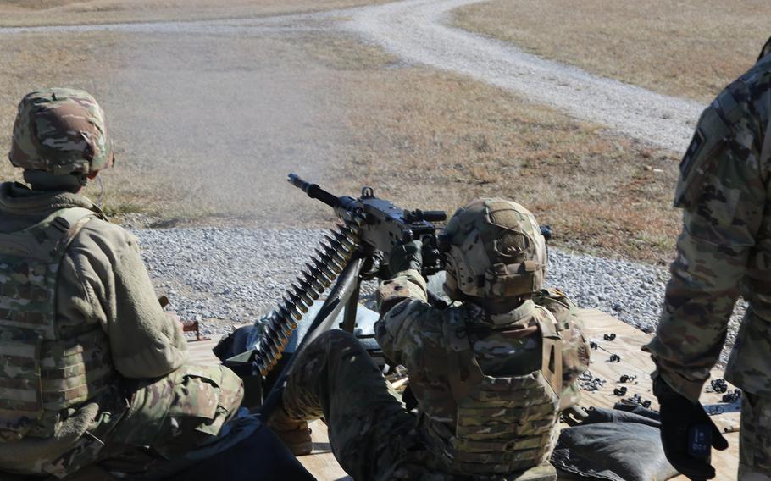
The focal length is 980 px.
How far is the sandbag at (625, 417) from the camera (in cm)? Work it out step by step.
Edges: (584, 418), (659, 421)
True size ≈ 32.8 cm
Size in pixels = √((659 − 584)² + (421 − 418)²) = 75 px
Distance from the camera = focal length × true size ÷ size in pixels = 980 × 32.8 ÷ 75 = 428.6 cm
